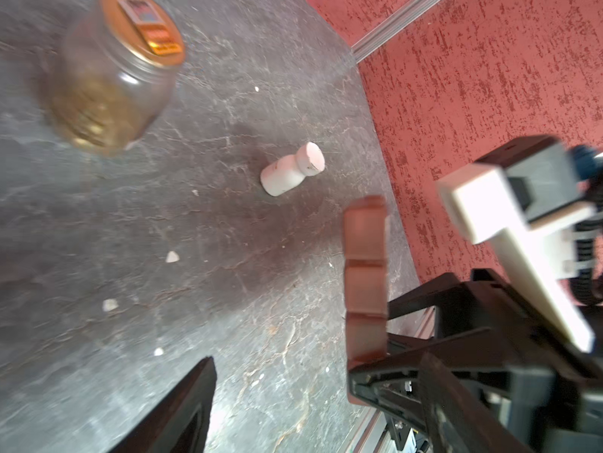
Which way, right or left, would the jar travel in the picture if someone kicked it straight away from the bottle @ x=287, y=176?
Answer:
Left
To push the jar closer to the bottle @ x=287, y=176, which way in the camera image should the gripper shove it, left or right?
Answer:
Right
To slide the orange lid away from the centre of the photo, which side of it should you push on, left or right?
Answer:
Right
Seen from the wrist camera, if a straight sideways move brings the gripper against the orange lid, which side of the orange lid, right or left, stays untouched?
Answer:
Left
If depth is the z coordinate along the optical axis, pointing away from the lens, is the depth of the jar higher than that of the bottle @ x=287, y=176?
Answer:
No
